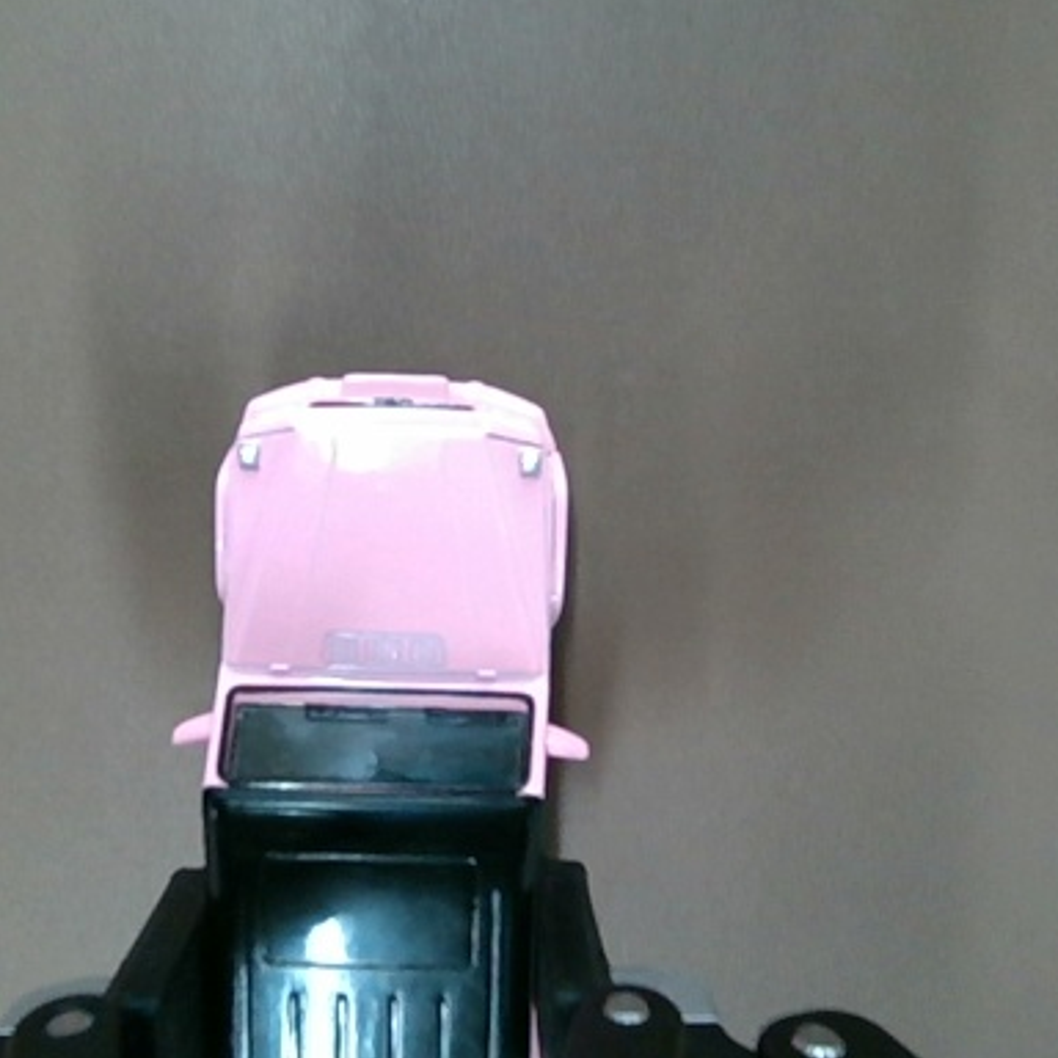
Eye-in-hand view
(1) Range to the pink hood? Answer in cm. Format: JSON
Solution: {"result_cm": 14.8}
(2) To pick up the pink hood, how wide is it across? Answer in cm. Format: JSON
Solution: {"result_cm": 4.6}
